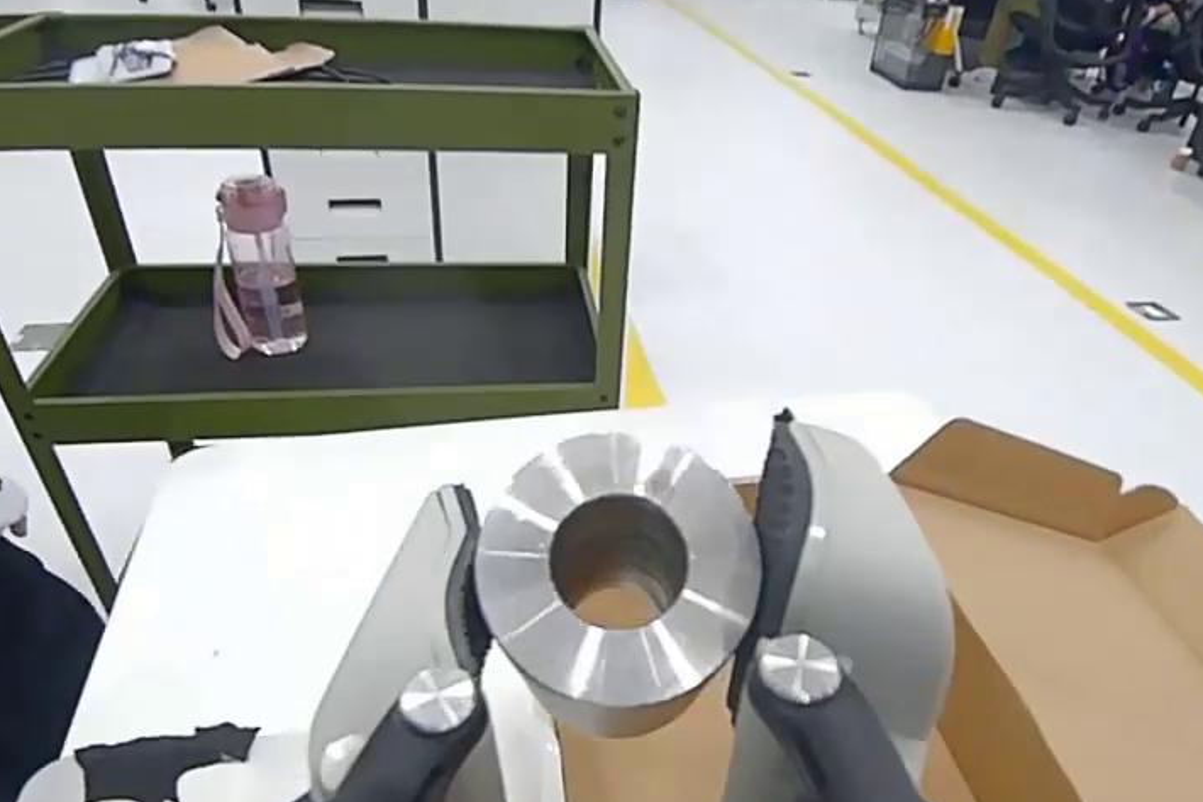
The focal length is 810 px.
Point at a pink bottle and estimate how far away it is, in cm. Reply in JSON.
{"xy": [263, 309], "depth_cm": 100.7}
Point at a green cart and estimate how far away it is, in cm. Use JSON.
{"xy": [407, 339], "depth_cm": 106.7}
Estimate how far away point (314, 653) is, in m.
0.458
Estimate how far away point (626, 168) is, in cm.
76.8
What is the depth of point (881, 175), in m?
2.765
